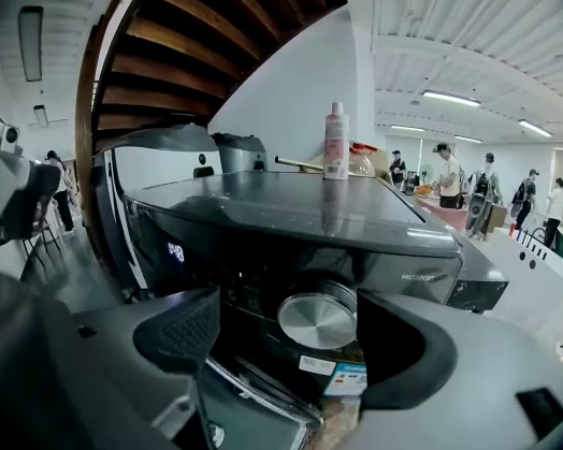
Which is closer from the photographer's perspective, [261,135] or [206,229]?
[206,229]

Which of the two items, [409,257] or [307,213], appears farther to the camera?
[307,213]

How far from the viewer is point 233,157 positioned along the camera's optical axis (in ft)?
3.608

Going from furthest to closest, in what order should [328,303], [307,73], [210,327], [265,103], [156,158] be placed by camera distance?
[265,103] → [307,73] → [156,158] → [328,303] → [210,327]

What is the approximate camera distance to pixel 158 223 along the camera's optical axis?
0.645ft

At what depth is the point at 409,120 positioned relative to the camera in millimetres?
3527

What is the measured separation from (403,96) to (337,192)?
4.377 m

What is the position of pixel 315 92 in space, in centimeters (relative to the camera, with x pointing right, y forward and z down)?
(30.9, 119.4, -119.7)

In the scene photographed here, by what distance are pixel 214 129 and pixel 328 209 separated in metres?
2.027

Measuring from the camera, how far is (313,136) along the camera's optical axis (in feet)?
4.520

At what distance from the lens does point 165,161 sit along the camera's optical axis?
529 millimetres

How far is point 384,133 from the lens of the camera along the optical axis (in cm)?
455.4

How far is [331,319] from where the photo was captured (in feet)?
0.340

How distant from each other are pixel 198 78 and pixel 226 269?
1803 mm

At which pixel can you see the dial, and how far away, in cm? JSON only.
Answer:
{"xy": [318, 320], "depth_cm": 10.7}

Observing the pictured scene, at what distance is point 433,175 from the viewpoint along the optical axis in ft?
15.228

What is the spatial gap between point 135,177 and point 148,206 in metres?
0.485

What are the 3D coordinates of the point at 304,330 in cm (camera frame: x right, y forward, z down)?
(1.7, 11.4, 8.1)
